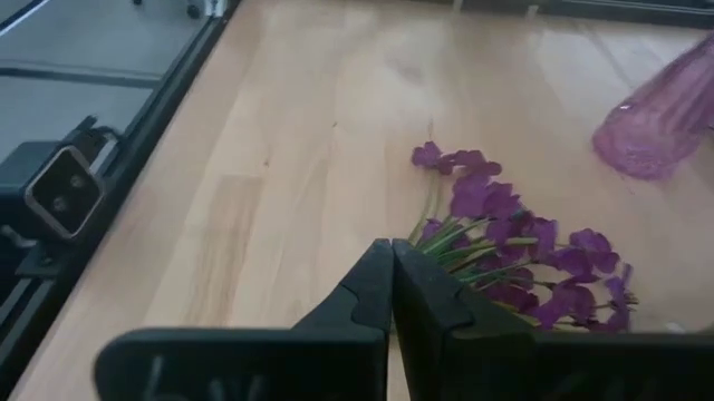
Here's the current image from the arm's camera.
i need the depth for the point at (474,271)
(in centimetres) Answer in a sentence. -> The point at (474,271) lies at roughly 20.8 cm from the camera.
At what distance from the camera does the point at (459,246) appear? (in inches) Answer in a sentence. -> The point at (459,246) sits 8.6 in from the camera.
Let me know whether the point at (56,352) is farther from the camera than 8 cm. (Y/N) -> Y.
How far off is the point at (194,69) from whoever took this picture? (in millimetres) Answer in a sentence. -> The point at (194,69) lies at roughly 367 mm from the camera.
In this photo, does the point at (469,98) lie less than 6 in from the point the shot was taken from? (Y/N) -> N.
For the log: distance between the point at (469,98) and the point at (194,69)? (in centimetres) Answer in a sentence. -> The point at (194,69) lies at a distance from the point at (469,98) of about 28.1 cm.
